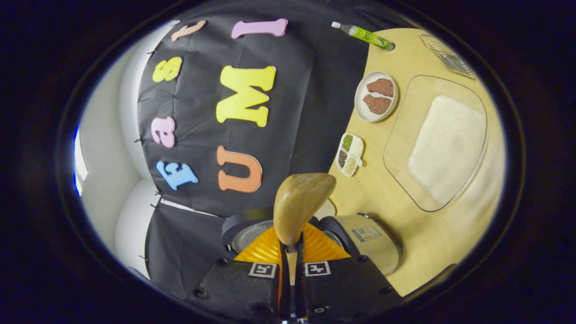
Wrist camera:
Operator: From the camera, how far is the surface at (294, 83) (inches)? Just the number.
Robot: 22.7
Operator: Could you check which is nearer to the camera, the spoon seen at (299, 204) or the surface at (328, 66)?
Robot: spoon seen at (299, 204)
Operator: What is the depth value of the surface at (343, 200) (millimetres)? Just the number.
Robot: 546
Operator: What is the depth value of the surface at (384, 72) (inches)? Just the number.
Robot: 11.1
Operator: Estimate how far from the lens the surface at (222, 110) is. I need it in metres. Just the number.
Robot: 0.646
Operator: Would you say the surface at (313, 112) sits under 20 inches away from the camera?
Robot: no
